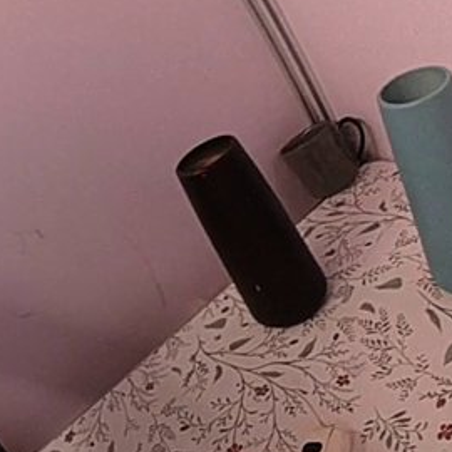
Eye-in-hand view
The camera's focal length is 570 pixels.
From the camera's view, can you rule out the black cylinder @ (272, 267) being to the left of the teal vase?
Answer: no
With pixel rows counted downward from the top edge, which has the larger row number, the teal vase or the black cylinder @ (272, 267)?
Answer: the black cylinder
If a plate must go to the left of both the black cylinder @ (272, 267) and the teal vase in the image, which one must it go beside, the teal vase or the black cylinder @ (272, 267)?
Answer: the black cylinder
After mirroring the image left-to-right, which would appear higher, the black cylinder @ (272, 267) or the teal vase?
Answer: the teal vase
